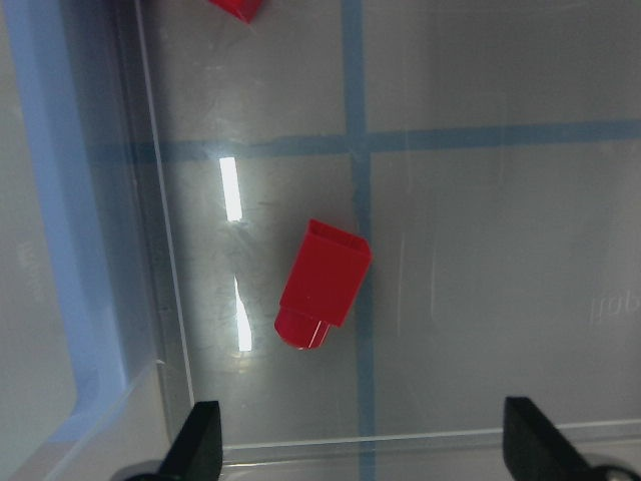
Question: closer to camera: the spot at pixel x=441, y=401 or the spot at pixel x=438, y=63?
(A) the spot at pixel x=438, y=63
(B) the spot at pixel x=441, y=401
Answer: (A)

Question: Please compute the straight-line distance between the spot at pixel x=441, y=401 and the spot at pixel x=438, y=63.
(A) 8.3 centimeters
(B) 40.2 centimeters
(C) 88.3 centimeters
(D) 18.3 centimeters
Answer: (D)

Question: how far away is the spot at pixel x=121, y=163 from the camera in this shot
(A) 170.7 centimeters
(B) 22.5 centimeters
(C) 86.9 centimeters
(D) 44.2 centimeters
Answer: (B)

Question: The spot at pixel x=366, y=46 is less than 9 centimeters from camera, true?
(A) No
(B) Yes
Answer: (A)

